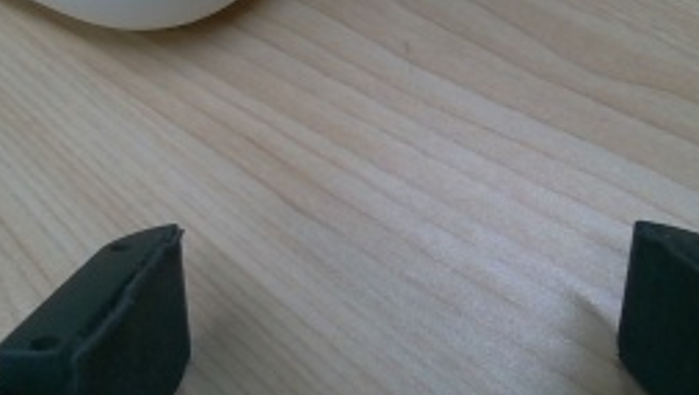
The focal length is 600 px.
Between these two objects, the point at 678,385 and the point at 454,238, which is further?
the point at 454,238

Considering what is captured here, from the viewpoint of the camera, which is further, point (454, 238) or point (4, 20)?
point (4, 20)

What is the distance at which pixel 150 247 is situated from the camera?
0.271 feet

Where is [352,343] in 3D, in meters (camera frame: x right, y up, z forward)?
(0.001, -0.027, 0.110)

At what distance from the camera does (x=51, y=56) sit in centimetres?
14.6

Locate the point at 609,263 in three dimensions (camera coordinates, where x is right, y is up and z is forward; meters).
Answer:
(0.052, -0.013, 0.118)

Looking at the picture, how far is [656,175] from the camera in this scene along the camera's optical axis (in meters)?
0.129

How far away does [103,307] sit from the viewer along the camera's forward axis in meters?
0.067

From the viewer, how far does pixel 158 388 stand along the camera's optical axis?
0.261ft

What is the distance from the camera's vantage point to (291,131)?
135 mm

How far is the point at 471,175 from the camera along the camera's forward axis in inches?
5.07

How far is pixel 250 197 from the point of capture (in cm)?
12.6

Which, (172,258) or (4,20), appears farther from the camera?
(4,20)

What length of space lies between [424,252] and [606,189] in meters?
0.042

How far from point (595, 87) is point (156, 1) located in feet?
0.335

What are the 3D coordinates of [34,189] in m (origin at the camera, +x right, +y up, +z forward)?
(-0.067, 0.002, 0.127)

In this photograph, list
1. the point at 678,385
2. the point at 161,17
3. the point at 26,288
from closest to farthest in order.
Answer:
the point at 678,385 → the point at 26,288 → the point at 161,17

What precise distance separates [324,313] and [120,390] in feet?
0.165

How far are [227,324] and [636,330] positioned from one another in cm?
7.0

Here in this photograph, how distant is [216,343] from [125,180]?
0.139ft

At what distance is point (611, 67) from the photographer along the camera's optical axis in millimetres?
144

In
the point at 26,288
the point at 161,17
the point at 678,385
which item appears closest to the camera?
the point at 678,385

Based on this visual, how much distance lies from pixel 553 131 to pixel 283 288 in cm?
6.9
